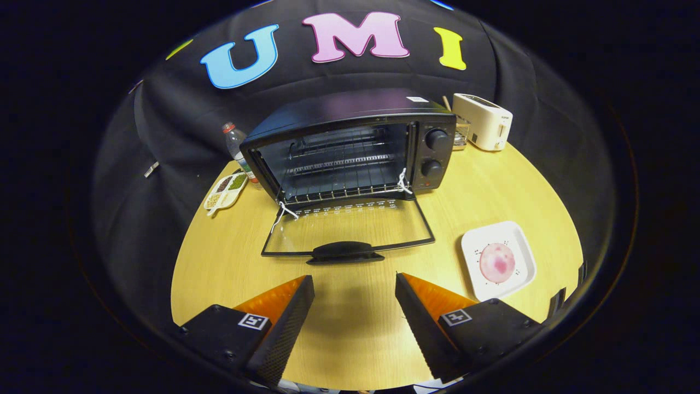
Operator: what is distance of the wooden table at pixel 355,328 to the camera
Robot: 20.7 cm
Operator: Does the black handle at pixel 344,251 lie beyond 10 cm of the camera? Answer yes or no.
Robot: yes
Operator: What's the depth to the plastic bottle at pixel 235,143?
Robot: 31.6 cm
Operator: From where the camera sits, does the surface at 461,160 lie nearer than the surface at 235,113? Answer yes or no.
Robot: yes
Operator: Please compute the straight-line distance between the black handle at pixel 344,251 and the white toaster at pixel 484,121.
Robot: 51.6 cm
